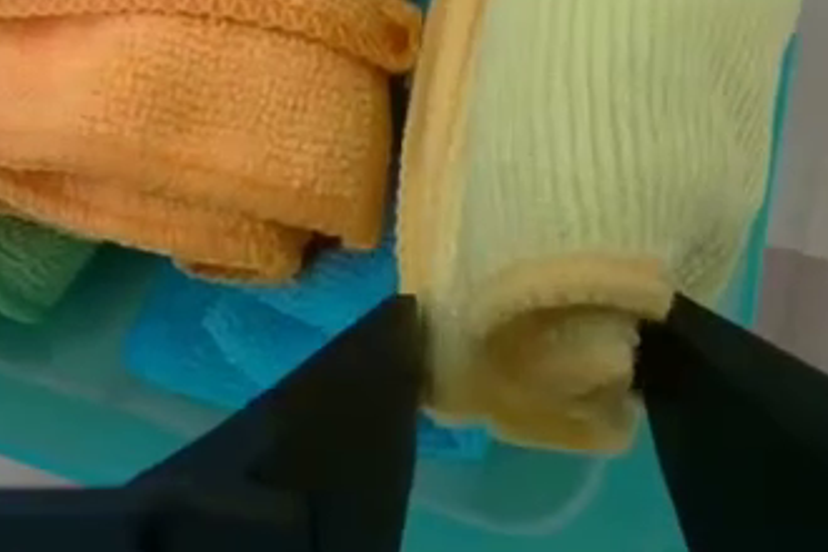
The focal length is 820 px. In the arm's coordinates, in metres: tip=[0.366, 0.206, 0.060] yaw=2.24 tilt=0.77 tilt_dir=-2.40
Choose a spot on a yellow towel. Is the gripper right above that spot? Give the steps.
Yellow towel: pixel (605, 104)
Where the gripper would land: (523, 328)
Error right in the image ≈ 0.011 m
Error up in the image ≈ 0.023 m
Image right, in the arm's axes = (cos(yaw), sin(yaw)) = (cos(2.24), sin(2.24)) = (-0.620, 0.784)
Image up, in the arm's axes = (-sin(yaw), cos(yaw)) = (-0.784, -0.620)
Move = error right · image right + error up · image up = 0.011 · (-0.620, 0.784) + 0.023 · (-0.784, -0.620) = (-0.025, -0.006) m
Goal = tip + move = (0.366, 0.206) + (-0.025, -0.006) = (0.341, 0.200) m
Length of the move = √((-0.025)² + (-0.006)²) = 0.026 m
Lined up (within 0.02 m)? 0.026 ≥ 0.02, so no
